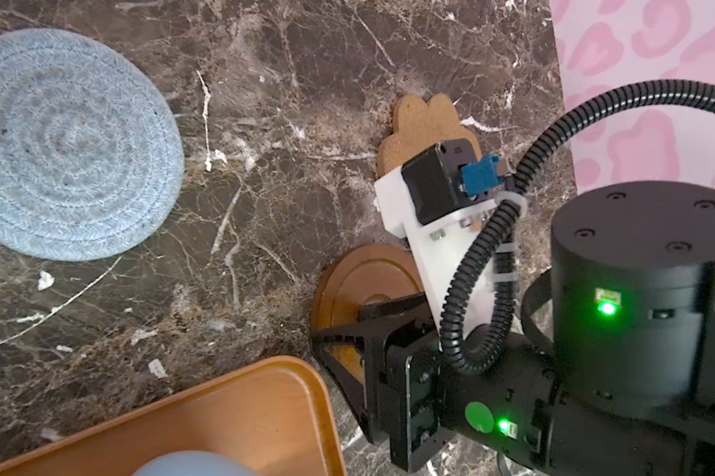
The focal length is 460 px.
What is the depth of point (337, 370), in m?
0.283
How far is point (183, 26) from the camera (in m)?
0.269
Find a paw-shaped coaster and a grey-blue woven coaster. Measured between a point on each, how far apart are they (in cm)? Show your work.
Paw-shaped coaster: at (416, 122), depth ≈ 36.7 cm
Grey-blue woven coaster: at (59, 143), depth ≈ 22.7 cm
Difference in the image plane ≈ 20.0 cm
Depth difference = 36.7 - 22.7 = 14.0 cm
Straight-line distance = √(difference in the image plane² + depth difference²) = √(20.0² + 14.0²) = 24.4 cm
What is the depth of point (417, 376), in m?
0.222
